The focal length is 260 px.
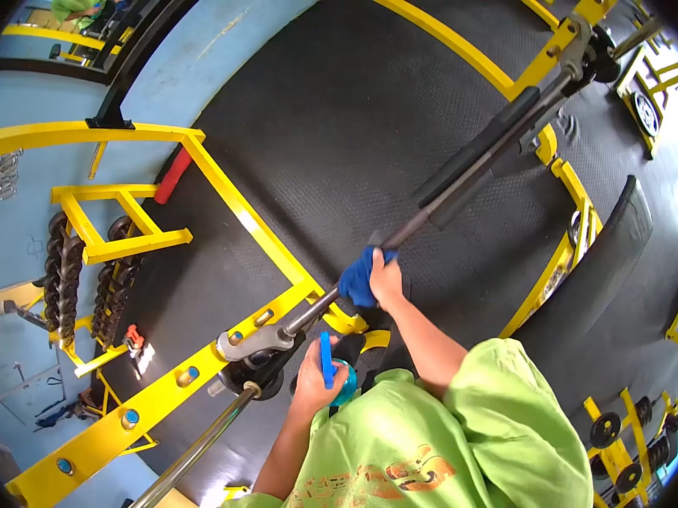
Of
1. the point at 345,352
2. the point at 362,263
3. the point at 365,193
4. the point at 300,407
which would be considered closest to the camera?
the point at 300,407

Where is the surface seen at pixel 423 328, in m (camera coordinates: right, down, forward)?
(0.144, 0.125, 0.416)

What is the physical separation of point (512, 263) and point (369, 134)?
872 millimetres

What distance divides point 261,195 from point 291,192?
171mm

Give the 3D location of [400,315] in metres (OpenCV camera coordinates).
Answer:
(0.113, 0.113, 0.459)

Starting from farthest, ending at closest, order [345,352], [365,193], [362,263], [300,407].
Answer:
[365,193], [345,352], [362,263], [300,407]

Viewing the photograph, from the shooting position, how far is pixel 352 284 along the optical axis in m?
0.563

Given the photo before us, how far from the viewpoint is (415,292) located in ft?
3.813

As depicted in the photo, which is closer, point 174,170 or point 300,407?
point 300,407

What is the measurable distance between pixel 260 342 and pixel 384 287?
32.3 cm

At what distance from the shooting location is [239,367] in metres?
0.649

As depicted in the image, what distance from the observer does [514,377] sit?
216 millimetres

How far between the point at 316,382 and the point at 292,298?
53.6cm

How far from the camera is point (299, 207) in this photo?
1198mm

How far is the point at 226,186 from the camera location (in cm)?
106.1

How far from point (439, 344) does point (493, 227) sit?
2.745 ft

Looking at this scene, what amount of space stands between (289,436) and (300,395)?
7.4 cm

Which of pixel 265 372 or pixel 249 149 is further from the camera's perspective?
pixel 249 149

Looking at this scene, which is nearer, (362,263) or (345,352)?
(362,263)

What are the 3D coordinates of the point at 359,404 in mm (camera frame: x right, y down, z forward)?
(34, 235, 359)

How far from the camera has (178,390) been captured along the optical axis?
0.367 meters

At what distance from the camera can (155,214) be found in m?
1.359

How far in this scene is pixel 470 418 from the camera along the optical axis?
20.7 centimetres
